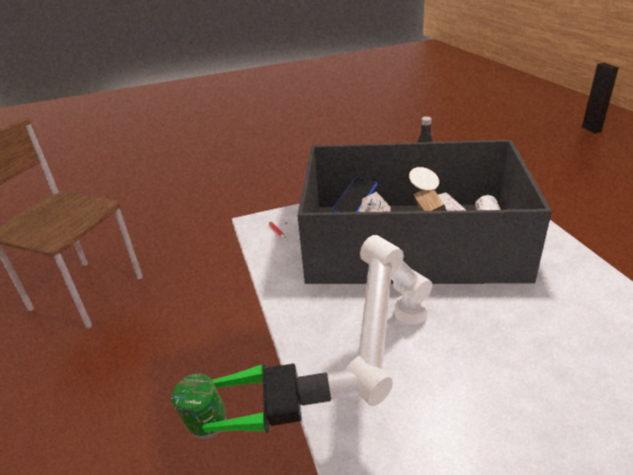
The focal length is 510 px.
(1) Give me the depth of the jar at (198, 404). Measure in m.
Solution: 0.86 metres.
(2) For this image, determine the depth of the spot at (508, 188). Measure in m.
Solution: 1.51 metres.
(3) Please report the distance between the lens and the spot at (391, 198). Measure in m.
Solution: 1.64 metres.
